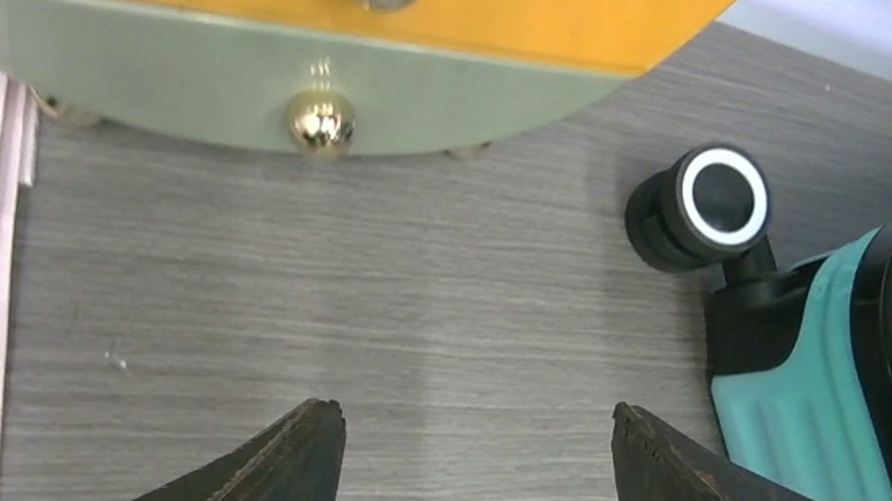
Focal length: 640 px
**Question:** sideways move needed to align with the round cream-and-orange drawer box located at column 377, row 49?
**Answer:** 2.9 centimeters left.

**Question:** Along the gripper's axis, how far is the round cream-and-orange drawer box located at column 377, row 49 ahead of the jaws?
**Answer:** 10.5 centimeters.

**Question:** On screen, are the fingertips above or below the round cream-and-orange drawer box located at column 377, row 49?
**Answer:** Below.

